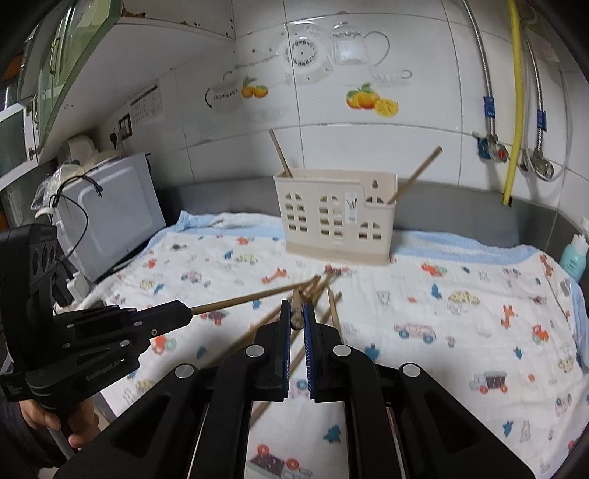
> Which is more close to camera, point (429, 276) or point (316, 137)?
Measured from the camera, the closer of point (429, 276) and point (316, 137) is point (429, 276).
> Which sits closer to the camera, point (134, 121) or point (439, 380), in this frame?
When point (134, 121) and point (439, 380) are compared by distance to the camera, the closer is point (439, 380).
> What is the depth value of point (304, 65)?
The distance from the camera to point (304, 65) is 334 mm.
